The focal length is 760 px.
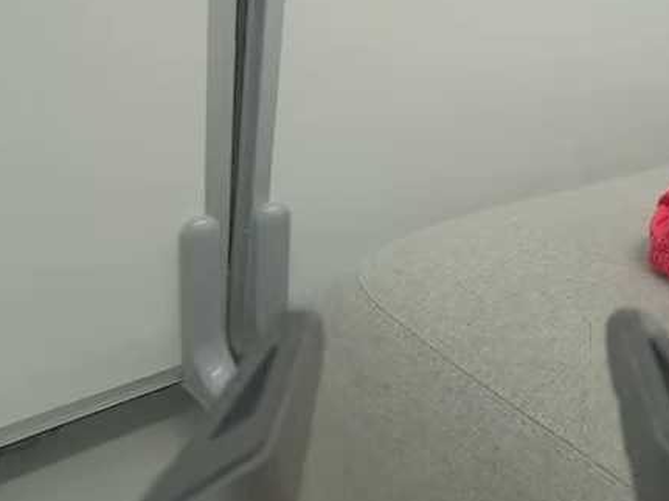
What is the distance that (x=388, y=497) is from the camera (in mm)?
411

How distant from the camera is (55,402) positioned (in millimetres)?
736

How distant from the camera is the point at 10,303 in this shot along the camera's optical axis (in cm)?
67.1

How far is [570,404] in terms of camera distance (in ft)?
1.158

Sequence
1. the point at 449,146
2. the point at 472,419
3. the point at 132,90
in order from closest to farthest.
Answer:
the point at 472,419 < the point at 132,90 < the point at 449,146

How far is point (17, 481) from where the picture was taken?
770 mm

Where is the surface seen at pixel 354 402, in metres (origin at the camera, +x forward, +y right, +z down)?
(0.434, 0.012, 0.086)

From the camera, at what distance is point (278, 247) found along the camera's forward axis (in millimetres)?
806

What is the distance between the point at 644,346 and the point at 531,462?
27.8 cm

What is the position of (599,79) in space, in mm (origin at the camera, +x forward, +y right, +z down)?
(997, 360, -236)

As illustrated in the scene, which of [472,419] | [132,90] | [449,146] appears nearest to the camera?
[472,419]

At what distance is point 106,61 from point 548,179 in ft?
2.058

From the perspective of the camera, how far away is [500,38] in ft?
2.820

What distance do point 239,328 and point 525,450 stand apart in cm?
50.4

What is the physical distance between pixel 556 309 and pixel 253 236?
429 millimetres

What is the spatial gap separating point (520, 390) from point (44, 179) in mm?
435

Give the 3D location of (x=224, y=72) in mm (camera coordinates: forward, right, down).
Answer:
(697, -92, -155)

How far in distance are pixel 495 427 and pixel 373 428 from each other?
0.264 feet

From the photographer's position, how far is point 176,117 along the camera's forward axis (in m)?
0.688

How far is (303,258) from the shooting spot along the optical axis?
849 millimetres

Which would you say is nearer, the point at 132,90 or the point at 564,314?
the point at 564,314
